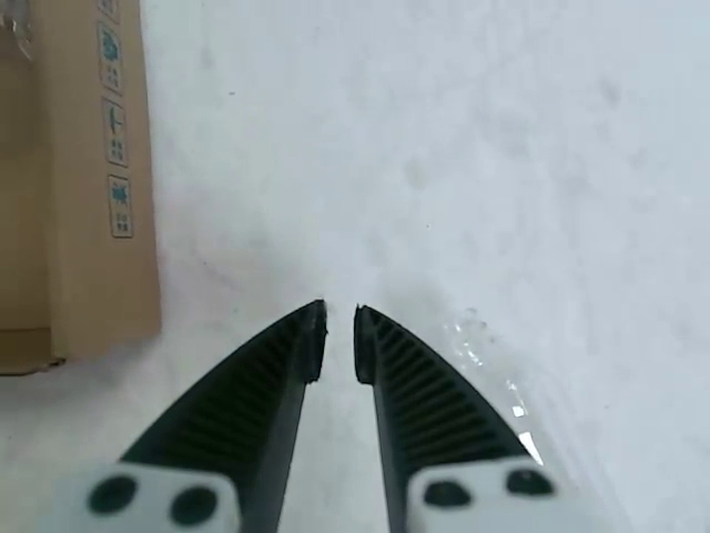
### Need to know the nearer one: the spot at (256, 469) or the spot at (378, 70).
the spot at (256, 469)

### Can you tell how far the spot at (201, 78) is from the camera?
182 mm

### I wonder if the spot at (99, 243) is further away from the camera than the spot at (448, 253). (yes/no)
no

